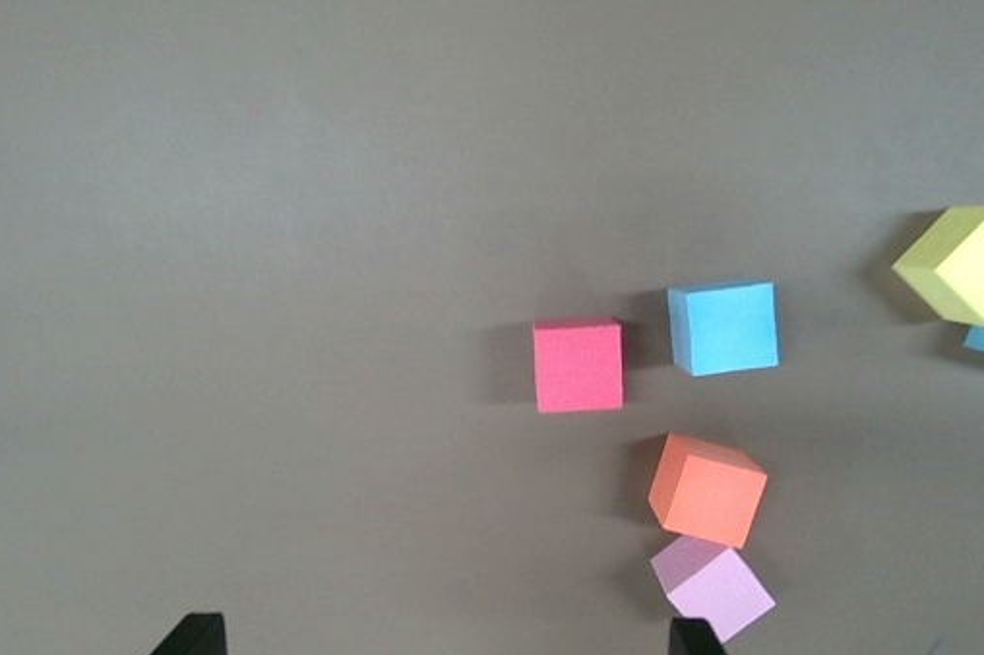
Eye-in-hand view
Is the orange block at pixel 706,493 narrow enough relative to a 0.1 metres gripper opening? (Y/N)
Y
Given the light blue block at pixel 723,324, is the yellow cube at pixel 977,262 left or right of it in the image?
right
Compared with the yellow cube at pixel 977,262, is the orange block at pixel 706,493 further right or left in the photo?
left
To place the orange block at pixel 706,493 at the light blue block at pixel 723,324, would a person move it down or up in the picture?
up
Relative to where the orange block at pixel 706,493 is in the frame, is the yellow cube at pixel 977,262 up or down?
up
